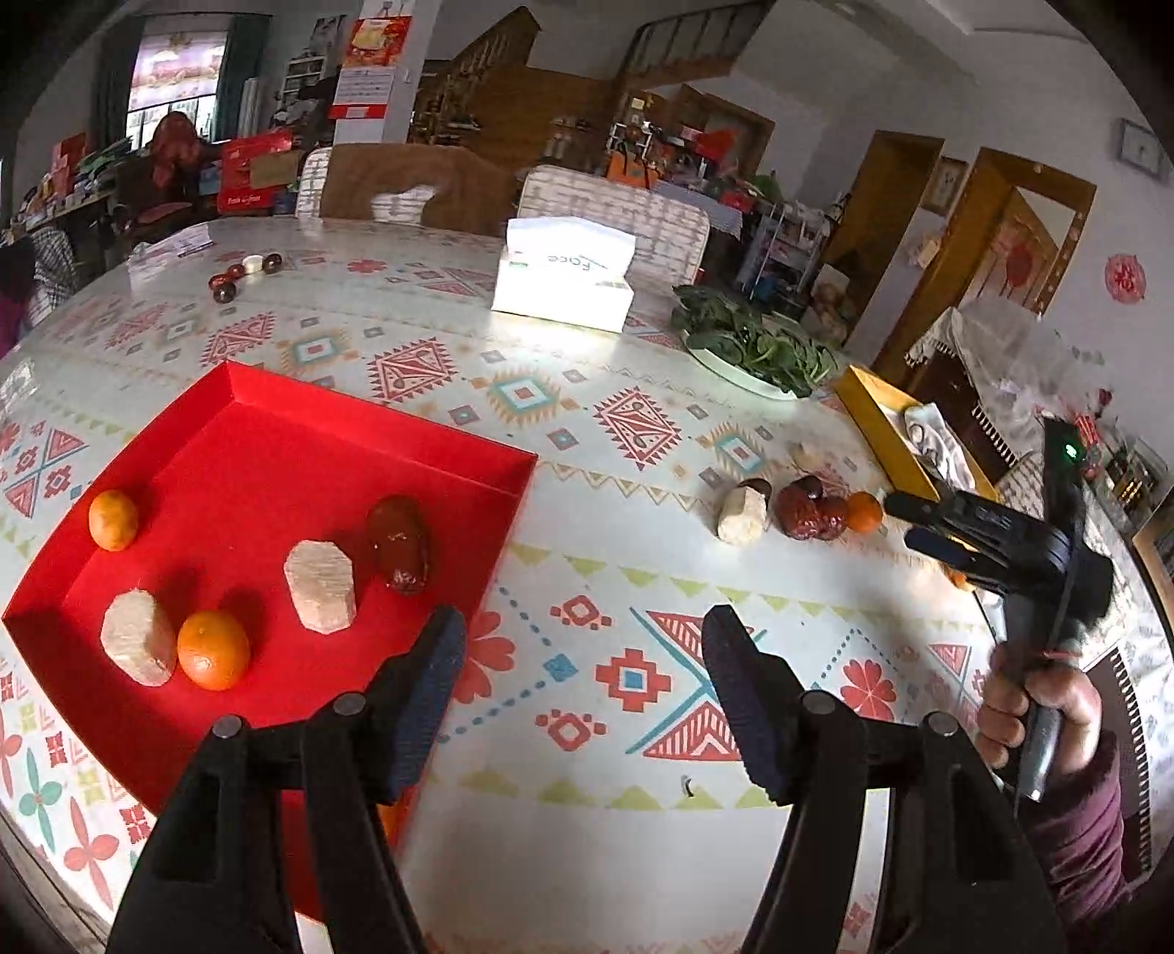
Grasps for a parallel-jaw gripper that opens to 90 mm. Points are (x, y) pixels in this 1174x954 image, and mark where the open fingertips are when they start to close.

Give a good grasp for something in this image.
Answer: [[707, 495], [768, 529]]

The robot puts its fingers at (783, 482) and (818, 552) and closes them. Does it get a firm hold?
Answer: Yes

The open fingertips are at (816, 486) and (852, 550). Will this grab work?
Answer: No

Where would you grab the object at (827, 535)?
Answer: [[770, 484], [843, 551]]

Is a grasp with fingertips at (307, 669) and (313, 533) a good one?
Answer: Yes

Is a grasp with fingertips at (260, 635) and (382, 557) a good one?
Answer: No

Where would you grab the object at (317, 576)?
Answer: [[305, 536], [344, 664]]

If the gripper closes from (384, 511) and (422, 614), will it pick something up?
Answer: Yes

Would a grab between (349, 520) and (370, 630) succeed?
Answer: No

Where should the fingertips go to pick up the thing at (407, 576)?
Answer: [[364, 514], [448, 605]]

